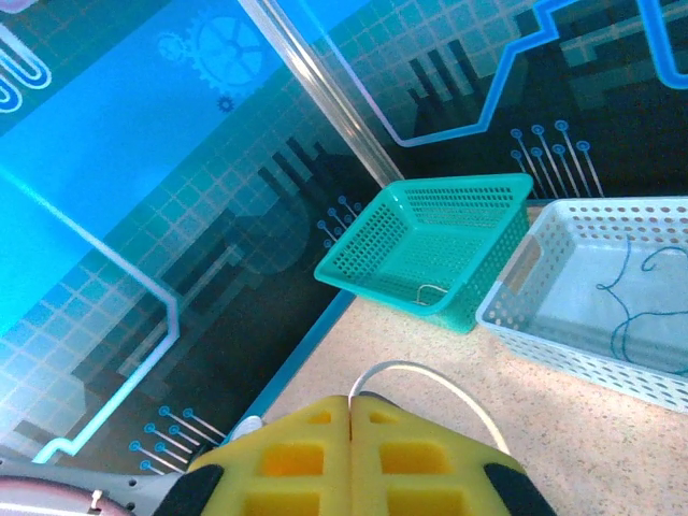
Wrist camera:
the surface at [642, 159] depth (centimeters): 55.4
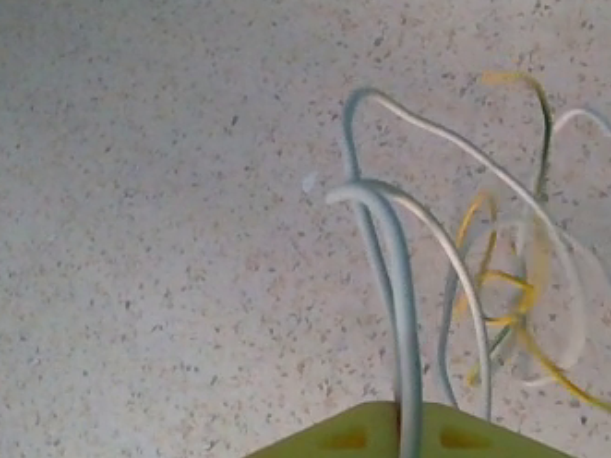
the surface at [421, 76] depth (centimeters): 30.0
